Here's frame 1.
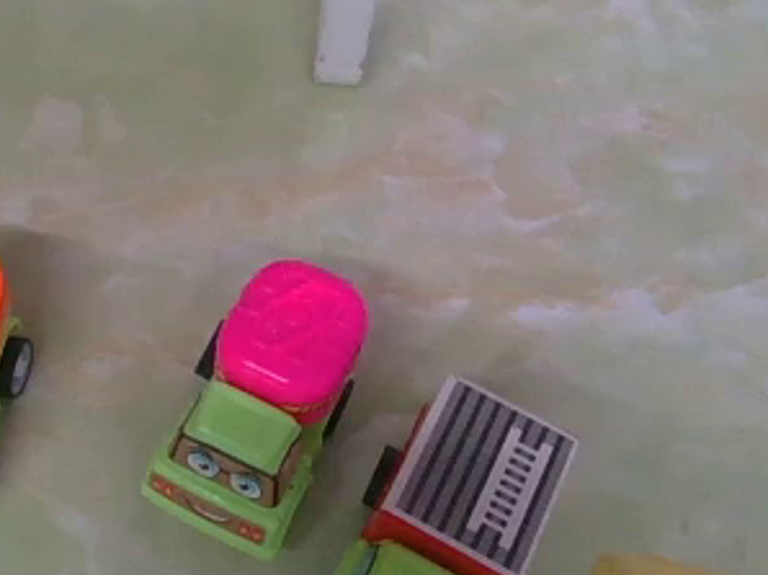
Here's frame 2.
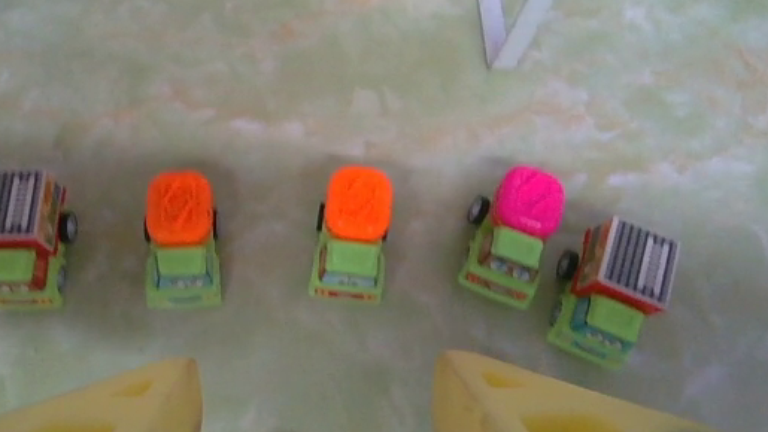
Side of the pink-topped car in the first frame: left.
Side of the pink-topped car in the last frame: right.
